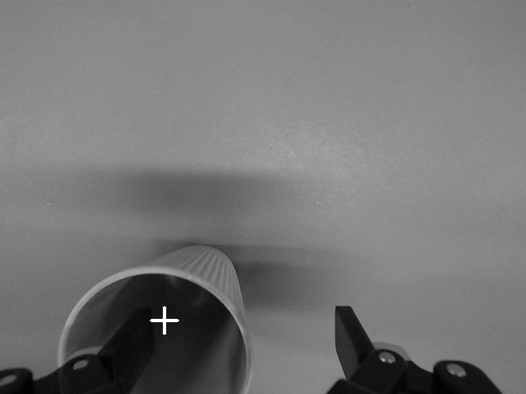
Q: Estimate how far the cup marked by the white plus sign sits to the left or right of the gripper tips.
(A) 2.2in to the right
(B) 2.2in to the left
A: (B) 2.2in to the left
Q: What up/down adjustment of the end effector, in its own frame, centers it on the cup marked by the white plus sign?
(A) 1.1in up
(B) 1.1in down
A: (B) 1.1in down
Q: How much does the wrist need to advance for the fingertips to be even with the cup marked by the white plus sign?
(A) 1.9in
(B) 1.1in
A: (A) 1.9in
